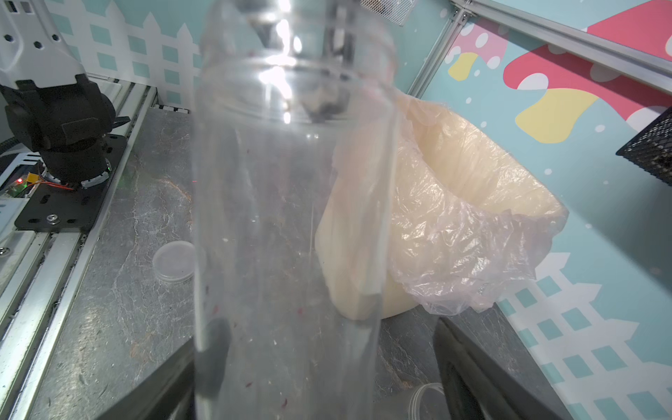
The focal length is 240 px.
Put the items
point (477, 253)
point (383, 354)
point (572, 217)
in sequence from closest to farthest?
point (477, 253), point (383, 354), point (572, 217)

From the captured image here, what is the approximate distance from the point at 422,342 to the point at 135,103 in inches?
28.69

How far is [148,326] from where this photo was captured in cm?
27.8

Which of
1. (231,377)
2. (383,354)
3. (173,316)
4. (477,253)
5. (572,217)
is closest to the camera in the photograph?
(231,377)

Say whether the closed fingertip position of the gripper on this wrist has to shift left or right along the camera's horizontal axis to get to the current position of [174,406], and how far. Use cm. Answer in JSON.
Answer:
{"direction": "left", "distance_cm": 4.3}

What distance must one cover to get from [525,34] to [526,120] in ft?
0.600

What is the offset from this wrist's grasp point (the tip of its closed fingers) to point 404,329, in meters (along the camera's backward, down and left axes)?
(-0.300, 0.146, -0.124)

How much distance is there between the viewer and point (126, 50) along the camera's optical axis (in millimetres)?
514

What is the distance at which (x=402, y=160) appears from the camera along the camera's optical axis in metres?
0.210

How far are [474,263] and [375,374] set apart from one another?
0.800ft

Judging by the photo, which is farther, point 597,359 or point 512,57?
point 512,57

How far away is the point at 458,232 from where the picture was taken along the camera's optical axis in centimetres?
17.6

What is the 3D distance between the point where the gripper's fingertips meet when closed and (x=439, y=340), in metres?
0.042

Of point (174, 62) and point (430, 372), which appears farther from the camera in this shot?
point (174, 62)

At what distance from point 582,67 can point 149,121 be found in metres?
0.865

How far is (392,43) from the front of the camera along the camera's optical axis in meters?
0.628

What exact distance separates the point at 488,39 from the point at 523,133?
25.6cm

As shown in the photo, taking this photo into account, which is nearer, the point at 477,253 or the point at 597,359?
the point at 477,253

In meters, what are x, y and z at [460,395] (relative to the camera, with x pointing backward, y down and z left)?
(-0.078, 0.059, -0.043)

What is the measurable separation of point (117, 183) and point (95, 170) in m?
0.035

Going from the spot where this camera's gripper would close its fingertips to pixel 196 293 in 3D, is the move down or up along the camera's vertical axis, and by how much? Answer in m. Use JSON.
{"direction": "down", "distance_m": 0.063}

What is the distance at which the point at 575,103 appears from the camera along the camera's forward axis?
0.448 metres

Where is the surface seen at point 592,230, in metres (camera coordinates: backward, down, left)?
(-0.422, 0.046, -0.471)

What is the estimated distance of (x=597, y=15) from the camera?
16.78 inches

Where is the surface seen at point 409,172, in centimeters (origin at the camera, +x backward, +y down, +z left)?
(-20.3, -2.5, -6.8)

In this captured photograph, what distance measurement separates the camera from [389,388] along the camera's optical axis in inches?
12.86

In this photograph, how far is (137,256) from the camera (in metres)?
0.322
